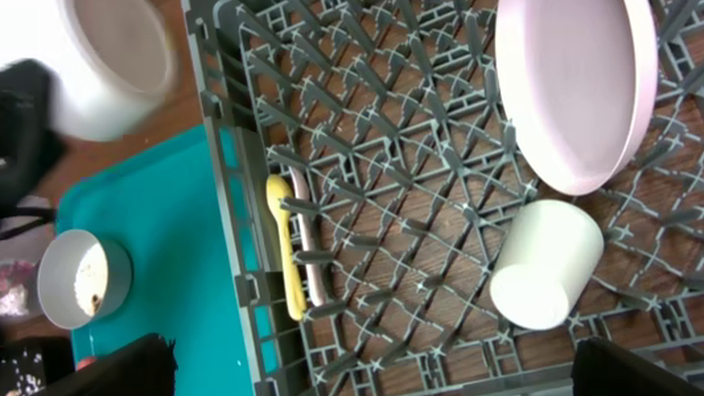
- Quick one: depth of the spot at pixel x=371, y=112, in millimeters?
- 390 mm
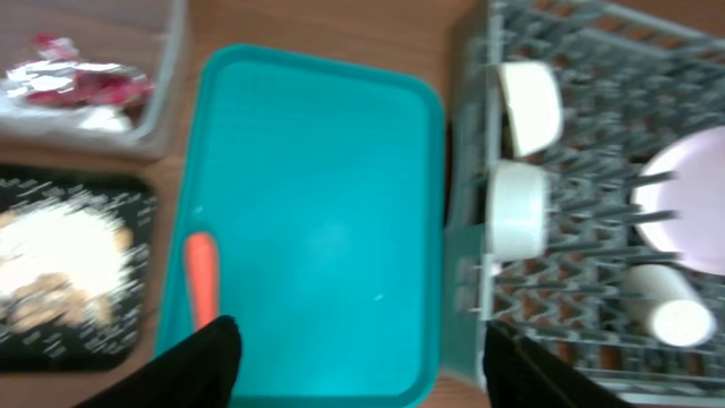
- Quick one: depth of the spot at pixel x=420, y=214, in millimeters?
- 470 mm
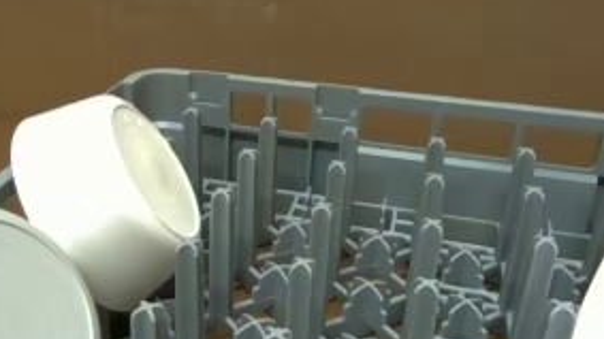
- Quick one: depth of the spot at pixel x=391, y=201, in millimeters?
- 511 mm
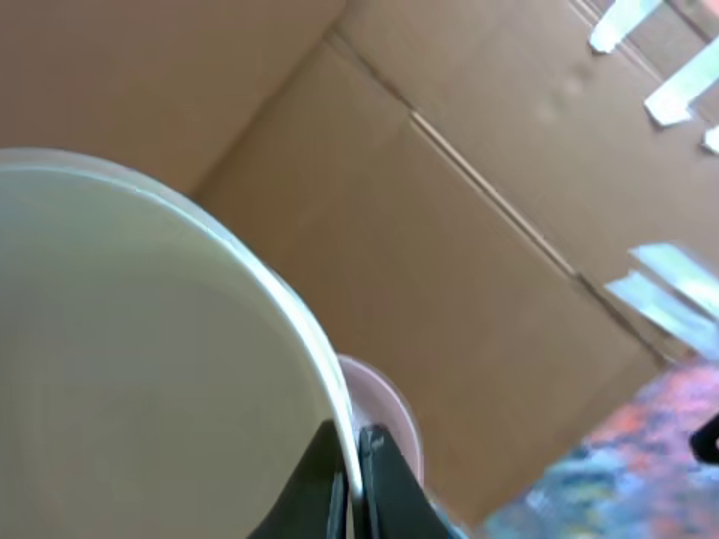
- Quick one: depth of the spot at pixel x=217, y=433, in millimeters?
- 121 mm
